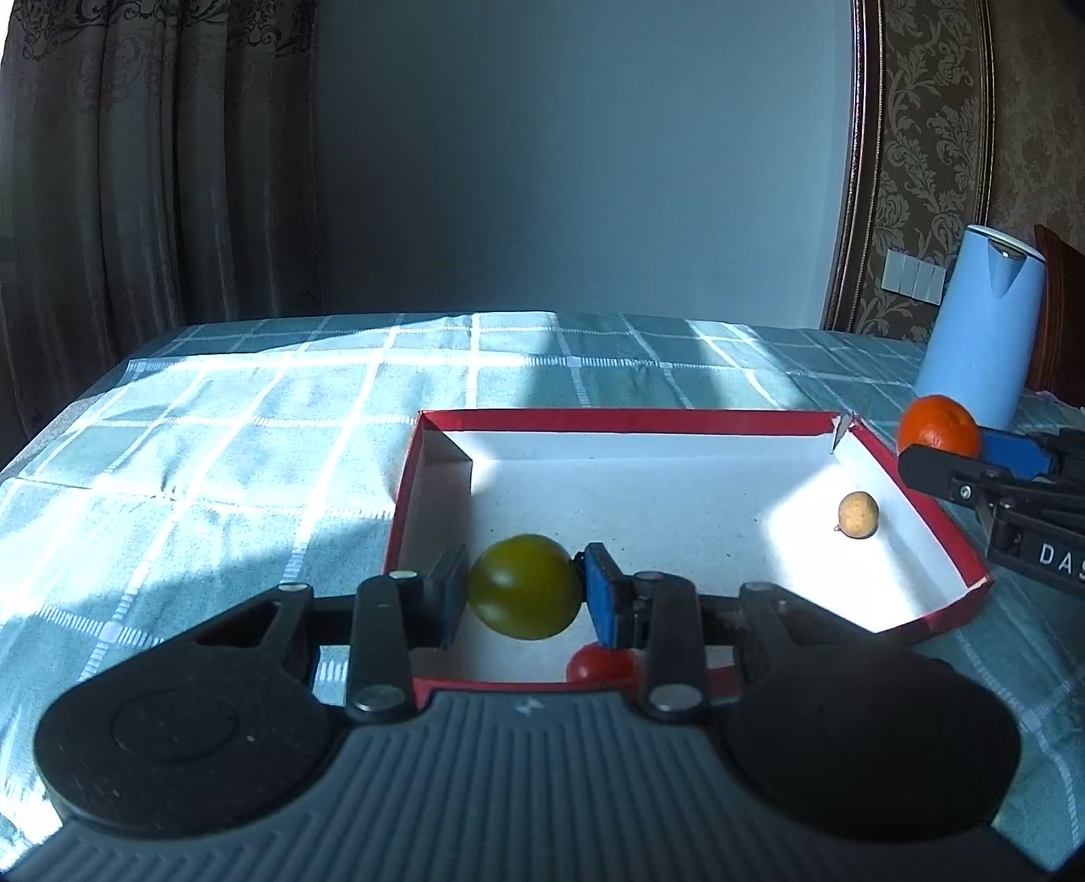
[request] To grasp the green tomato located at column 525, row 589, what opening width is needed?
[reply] I'd say 3.1 cm.
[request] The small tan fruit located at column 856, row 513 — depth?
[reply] Maybe 25.8 cm.
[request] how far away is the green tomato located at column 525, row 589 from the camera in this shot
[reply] It's roughly 13.5 cm from the lens.
